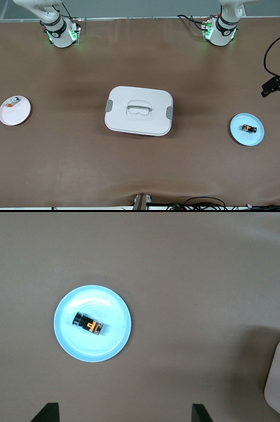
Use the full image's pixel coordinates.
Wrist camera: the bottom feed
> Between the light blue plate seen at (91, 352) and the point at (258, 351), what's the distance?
425mm
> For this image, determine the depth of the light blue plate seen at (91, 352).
555mm
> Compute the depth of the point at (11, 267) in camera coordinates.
554mm
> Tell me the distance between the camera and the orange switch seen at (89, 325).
520mm
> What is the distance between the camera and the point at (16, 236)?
555mm
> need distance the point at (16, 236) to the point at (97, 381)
408mm
